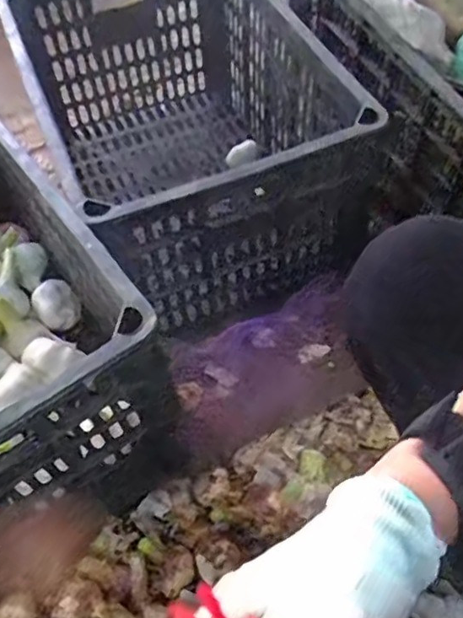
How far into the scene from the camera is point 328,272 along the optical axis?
2.273ft

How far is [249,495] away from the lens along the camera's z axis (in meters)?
0.630

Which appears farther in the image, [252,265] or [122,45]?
[122,45]

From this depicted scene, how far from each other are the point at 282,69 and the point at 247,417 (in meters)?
0.430

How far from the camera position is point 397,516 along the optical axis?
0.237 metres

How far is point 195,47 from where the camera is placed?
934 millimetres

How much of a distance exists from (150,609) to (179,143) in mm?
660

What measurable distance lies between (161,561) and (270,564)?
14.48 inches

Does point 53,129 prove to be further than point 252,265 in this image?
No

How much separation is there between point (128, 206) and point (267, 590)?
348mm

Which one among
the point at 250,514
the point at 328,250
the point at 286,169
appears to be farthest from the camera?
the point at 328,250

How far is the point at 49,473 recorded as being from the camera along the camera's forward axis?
1.556 ft

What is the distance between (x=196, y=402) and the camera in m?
0.656

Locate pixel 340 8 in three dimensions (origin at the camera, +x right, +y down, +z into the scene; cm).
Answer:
(13.6, -37.3, 74.9)

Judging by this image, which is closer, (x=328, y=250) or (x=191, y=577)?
(x=191, y=577)

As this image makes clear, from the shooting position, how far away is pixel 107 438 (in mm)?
488

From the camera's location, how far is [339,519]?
245 mm

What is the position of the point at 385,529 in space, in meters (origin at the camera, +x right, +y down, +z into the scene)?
(0.064, 0.092, 0.234)

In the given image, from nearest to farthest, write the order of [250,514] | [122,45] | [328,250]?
1. [250,514]
2. [328,250]
3. [122,45]

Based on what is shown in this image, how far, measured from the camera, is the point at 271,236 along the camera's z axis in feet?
2.061

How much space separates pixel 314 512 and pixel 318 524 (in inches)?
17.22

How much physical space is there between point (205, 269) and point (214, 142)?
1.204 ft

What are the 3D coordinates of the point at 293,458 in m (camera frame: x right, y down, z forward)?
(0.077, 0.186, 0.707)
